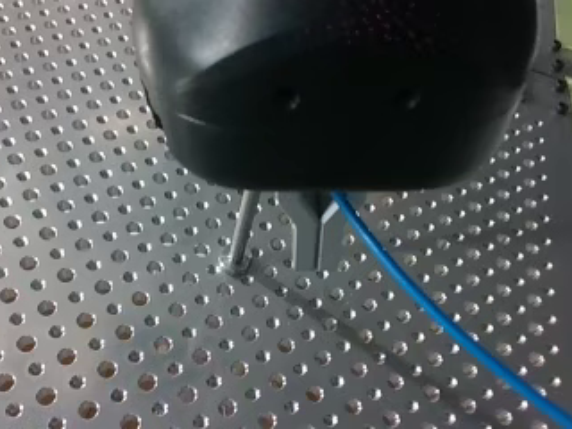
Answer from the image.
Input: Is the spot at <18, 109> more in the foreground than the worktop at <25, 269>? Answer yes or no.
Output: No.
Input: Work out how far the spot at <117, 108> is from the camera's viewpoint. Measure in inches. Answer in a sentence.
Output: The spot at <117, 108> appears at a camera distance of 14.0 inches.
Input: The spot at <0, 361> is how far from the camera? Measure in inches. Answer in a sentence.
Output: Relative to the camera, the spot at <0, 361> sits at a depth of 9.8 inches.
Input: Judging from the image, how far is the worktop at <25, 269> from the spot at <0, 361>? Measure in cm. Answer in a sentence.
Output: As the crow flies, the worktop at <25, 269> to the spot at <0, 361> is 5.2 centimeters.
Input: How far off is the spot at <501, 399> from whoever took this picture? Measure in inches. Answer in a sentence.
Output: Measured from the camera, the spot at <501, 399> is 11.5 inches away.
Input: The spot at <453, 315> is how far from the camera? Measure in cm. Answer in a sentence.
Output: The range from the camera to the spot at <453, 315> is 31.6 centimeters.
